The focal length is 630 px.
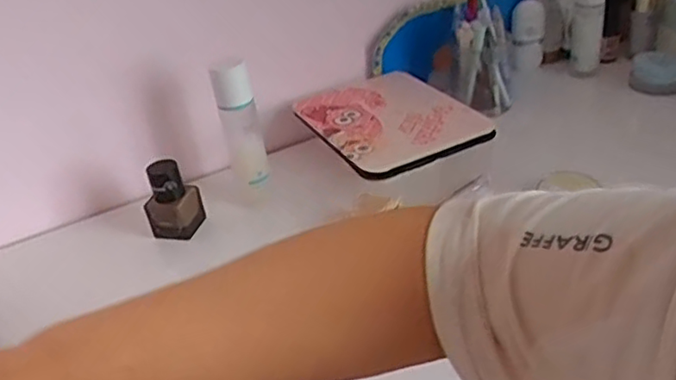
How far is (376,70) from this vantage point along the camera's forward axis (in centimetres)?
89.2

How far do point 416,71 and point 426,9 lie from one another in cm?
8.6

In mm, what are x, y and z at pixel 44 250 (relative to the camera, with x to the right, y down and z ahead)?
(-323, 66, 698)

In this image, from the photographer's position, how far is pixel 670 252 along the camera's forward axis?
0.771 ft

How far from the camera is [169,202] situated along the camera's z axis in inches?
27.37

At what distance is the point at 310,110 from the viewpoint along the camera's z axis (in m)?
0.806

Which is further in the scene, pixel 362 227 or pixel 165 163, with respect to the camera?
pixel 165 163

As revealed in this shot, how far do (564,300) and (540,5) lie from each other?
0.770 meters

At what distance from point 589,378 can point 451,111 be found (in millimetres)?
513

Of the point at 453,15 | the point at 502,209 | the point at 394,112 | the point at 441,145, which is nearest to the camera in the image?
the point at 502,209

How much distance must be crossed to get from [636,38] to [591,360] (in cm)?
79.7

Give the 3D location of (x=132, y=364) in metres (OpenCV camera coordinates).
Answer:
(-0.088, 0.075, 0.271)

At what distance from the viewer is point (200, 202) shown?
0.723m

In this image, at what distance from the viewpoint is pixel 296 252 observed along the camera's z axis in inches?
12.32

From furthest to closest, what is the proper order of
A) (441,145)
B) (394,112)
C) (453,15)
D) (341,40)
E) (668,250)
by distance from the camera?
1. (341,40)
2. (453,15)
3. (394,112)
4. (441,145)
5. (668,250)

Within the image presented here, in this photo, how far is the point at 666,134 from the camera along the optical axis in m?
0.813

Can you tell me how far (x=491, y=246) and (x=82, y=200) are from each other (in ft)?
2.070

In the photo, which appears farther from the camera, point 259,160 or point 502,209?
point 259,160

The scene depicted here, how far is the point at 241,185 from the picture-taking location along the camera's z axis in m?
0.735

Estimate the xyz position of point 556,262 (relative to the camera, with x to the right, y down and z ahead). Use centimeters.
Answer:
(9.5, 3.1, 27.1)

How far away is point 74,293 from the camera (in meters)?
0.706

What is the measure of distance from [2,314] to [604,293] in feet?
2.138

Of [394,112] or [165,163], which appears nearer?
[165,163]
